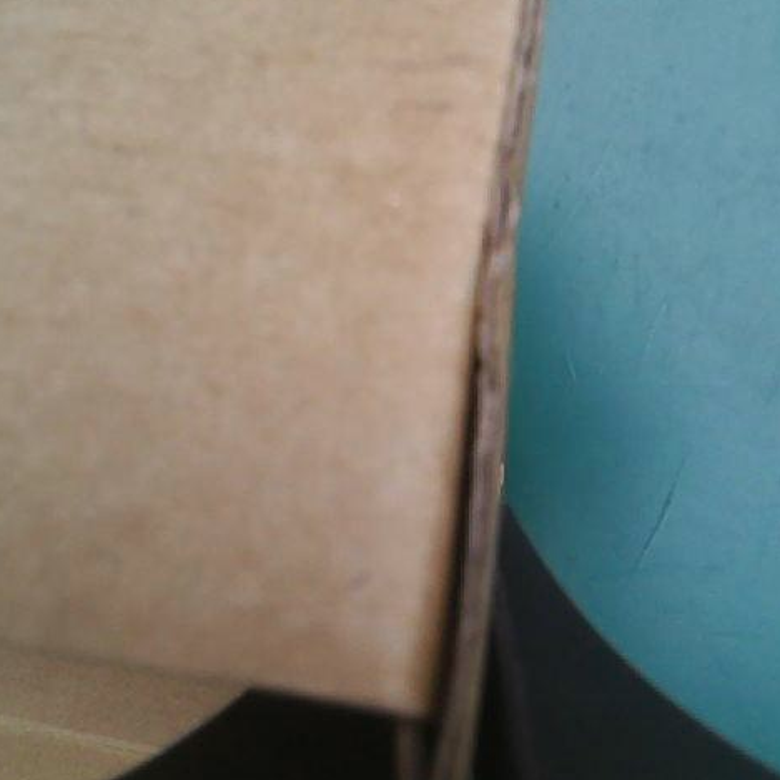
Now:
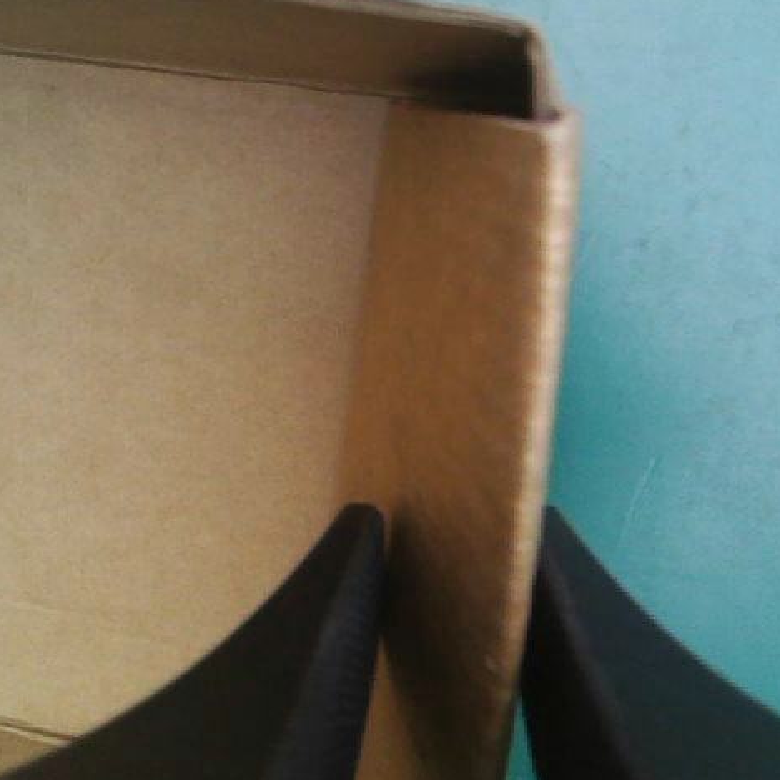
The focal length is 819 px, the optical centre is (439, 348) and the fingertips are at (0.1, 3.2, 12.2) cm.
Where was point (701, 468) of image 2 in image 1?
[700, 308]
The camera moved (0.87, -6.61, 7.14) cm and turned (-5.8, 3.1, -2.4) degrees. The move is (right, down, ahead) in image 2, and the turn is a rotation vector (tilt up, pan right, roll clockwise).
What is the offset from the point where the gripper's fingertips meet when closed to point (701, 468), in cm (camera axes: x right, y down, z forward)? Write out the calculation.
Match in image 1: (700, 308)
Lens distortion: small
Without the rotation = (700, 308) rotated by (5.8, -3.1, 2.4) degrees = (657, 236)
Parallax in y = 236 - 468 = -232 px
Pixels from centre = 236 - 348 = -112 px
Depth = (focal length * move down - pixels from centre * move ahead) / parallax = (819 * (-6.61) - (-112) * 7.14) / (-232) = (-5413.59 - (-799.68)) / (-232) = -4613.91 / (-232) = 19.9 cm
Right of the camera = (x - centre x) * depth / focal length = (701 - 439) * 19.9 / 819 = 6.4 cm
Down from the camera = (y - centre y) * depth / focal length = (468 - 348) * 19.9 / 819 = 2.9 cm
From the fingertips = (right, down, depth) - fingertips = (6.4, 2.9, 19.9) - (0.1, 3.2, 12.2) = (6.3, -0.3, 7.7) cm
Would the fingertips close on that exact spot? no
